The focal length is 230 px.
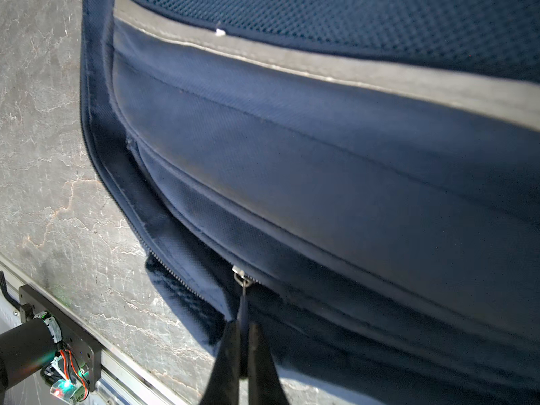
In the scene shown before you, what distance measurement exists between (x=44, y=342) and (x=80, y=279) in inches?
3.94

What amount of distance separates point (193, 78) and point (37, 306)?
428 mm

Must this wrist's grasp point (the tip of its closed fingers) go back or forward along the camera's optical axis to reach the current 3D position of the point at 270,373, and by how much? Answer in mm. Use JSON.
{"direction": "back", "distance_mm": 28}

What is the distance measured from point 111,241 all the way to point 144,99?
195mm

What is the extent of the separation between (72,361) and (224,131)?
38.1 centimetres

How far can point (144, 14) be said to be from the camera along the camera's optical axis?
0.09 meters

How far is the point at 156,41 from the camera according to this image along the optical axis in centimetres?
9.2

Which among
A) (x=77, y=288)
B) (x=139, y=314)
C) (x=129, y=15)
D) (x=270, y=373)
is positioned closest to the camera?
(x=270, y=373)

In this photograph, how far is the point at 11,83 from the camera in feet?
0.87

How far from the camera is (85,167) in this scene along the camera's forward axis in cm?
23.0

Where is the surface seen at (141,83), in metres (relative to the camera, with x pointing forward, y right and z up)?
(0.101, -0.061, 0.052)

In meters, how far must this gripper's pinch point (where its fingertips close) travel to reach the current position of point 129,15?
0.14

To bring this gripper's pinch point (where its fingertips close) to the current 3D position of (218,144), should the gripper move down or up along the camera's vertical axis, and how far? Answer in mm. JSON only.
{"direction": "up", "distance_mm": 72}

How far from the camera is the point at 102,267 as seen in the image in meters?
0.24

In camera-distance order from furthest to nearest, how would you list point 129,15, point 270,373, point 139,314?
1. point 139,314
2. point 129,15
3. point 270,373

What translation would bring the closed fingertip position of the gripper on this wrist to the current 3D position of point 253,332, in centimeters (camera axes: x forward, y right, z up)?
(-1.3, 0.5, 0.7)

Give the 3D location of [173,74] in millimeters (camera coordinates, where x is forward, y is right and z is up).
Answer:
(92, -41, 51)

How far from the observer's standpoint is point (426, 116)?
0.217 feet

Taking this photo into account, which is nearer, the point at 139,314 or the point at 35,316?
the point at 139,314

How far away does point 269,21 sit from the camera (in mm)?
76

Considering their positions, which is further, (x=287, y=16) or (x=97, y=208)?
(x=97, y=208)

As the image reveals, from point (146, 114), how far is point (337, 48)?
8.3 cm

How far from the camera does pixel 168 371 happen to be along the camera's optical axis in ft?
0.74

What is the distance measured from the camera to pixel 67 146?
238mm

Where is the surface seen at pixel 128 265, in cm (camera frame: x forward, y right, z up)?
(22.7, -15.1, -6.3)

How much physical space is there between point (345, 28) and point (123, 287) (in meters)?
0.28

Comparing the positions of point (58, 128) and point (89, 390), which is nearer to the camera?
point (58, 128)
